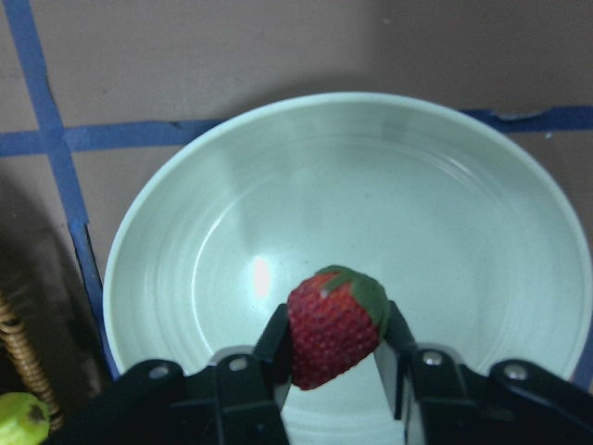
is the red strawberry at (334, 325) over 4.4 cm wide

nope

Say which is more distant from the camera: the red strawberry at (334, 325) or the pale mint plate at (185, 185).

the pale mint plate

